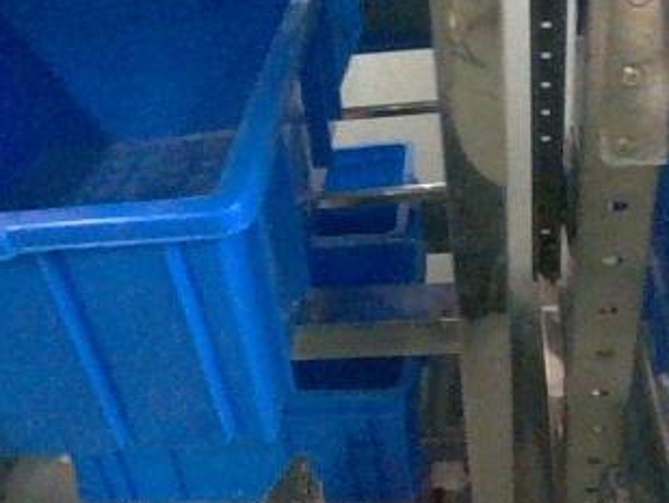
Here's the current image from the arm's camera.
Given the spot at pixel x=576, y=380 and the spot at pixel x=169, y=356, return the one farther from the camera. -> spot at pixel x=576, y=380
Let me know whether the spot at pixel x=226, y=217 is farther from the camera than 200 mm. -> Yes.
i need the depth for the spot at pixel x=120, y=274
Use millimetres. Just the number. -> 445
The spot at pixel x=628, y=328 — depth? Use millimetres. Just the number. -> 684
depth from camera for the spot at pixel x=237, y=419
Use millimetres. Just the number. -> 505
